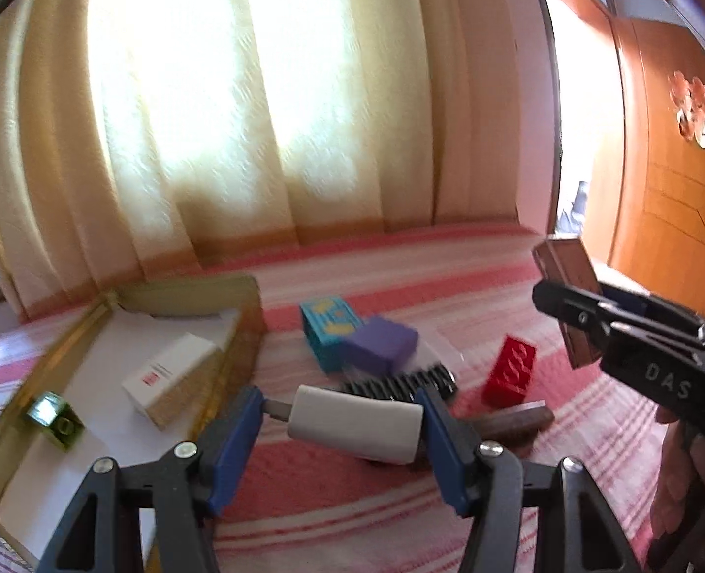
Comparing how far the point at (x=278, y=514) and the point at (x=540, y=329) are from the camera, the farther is the point at (x=540, y=329).
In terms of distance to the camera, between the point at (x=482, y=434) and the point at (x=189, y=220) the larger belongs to the point at (x=189, y=220).
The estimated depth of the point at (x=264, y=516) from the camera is 12 centimetres.
